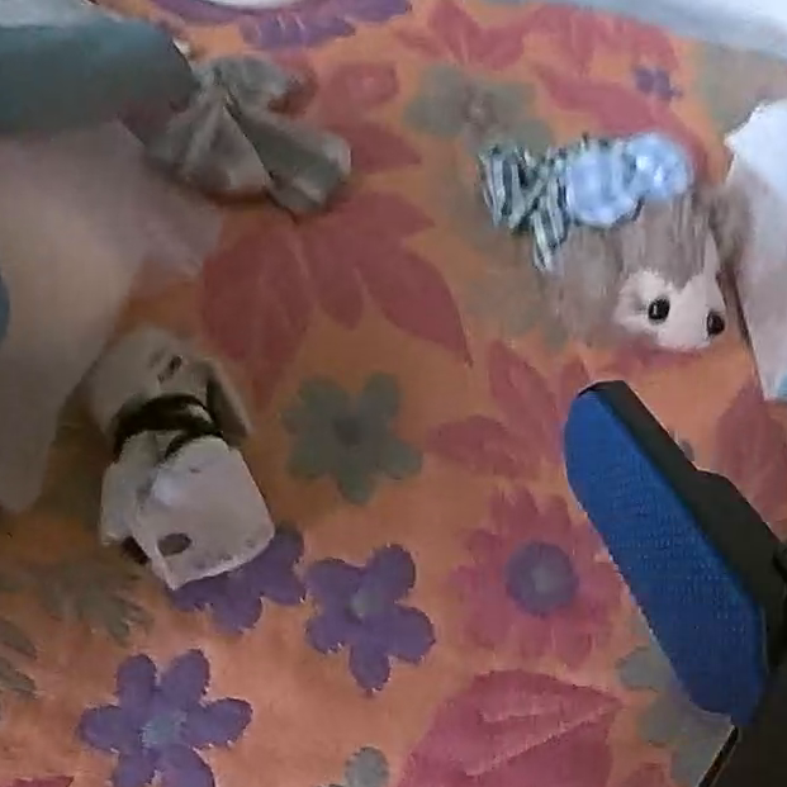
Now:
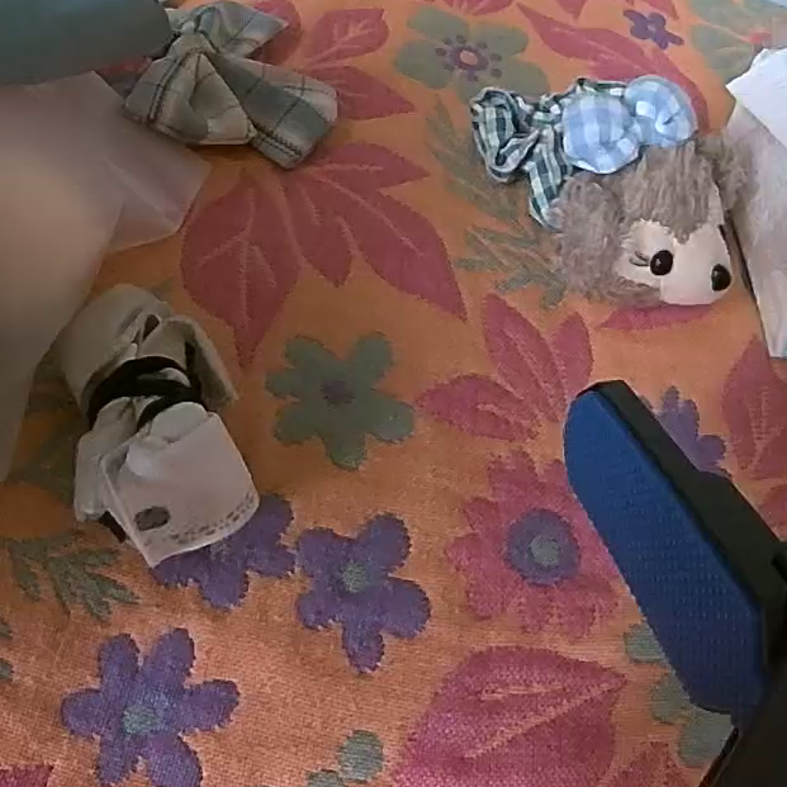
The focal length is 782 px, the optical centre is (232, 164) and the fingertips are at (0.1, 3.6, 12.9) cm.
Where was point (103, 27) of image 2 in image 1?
[135, 79]
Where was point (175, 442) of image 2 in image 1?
[198, 473]
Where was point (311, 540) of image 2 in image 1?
[322, 569]
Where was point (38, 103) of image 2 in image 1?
[70, 150]
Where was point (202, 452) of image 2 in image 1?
[223, 482]
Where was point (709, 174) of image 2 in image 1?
[705, 224]
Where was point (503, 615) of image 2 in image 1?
[504, 641]
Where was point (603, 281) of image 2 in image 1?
[603, 328]
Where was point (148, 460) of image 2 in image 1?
[174, 488]
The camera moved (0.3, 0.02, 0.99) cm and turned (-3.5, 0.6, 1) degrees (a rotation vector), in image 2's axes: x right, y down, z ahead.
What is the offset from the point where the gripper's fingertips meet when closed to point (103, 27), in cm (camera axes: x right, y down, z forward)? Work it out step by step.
In image 1: (135, 79)
Lens distortion: too large to triangulate
Depth: about 18.2 cm
Right of the camera = (x - centre x) * depth / focal length = (103 - 232) * 18.2 / 782 = -3.0 cm
Down from the camera = (y - centre y) * depth / focal length = (27 - 164) * 18.2 / 782 = -3.2 cm
From the fingertips = (right, down, depth) - fingertips = (-3.0, -3.2, 18.2) - (0.1, 3.6, 12.9) = (-3.1, -6.8, 5.3) cm
Would the fingertips close on that exact spot? no
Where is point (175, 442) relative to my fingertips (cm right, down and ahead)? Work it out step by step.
In image 1: (198, 473)
Lens distortion: too large to triangulate
Depth: about 12.9 cm
Right of the camera: about -1.0 cm
Down from the camera: about 4.8 cm
From the fingertips = (right, down, depth) - fingertips = (-1.0, 4.8, 12.9) - (0.1, 3.6, 12.9) = (-1.1, 1.2, 0.0) cm
Would the fingertips close on that exact spot? maybe
